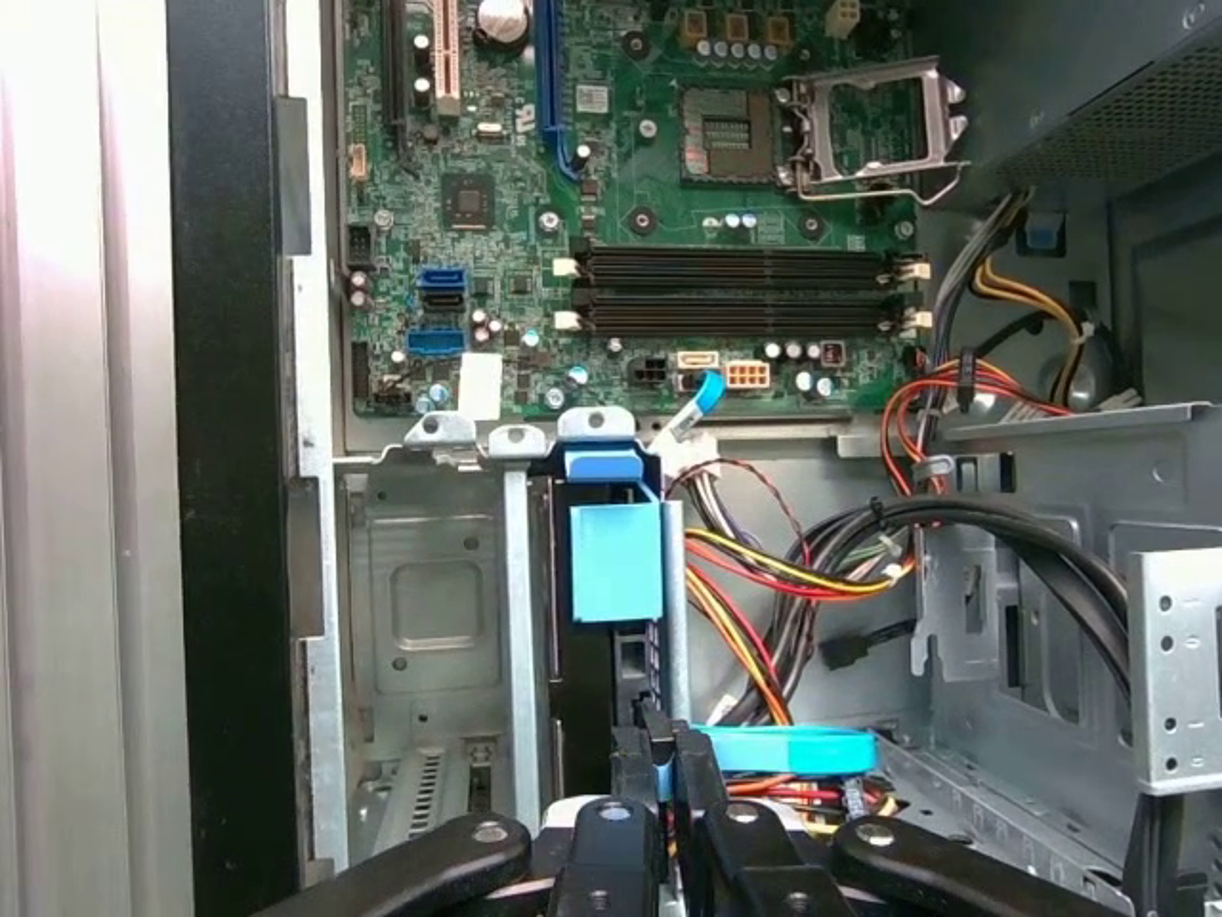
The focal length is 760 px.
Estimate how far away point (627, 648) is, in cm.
17.4
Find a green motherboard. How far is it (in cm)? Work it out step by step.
Pixel: (493, 176)
Endpoints: (346, 210), (913, 210)
Size in the image = 913 - 346 = 567 px
Actual size ≈ 23.9 cm
Distance from the camera = focal length × actual size / size in the image = 760 × 23.9 / 567 = 32.0 cm
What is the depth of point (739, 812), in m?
0.113
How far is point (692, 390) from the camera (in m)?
0.307
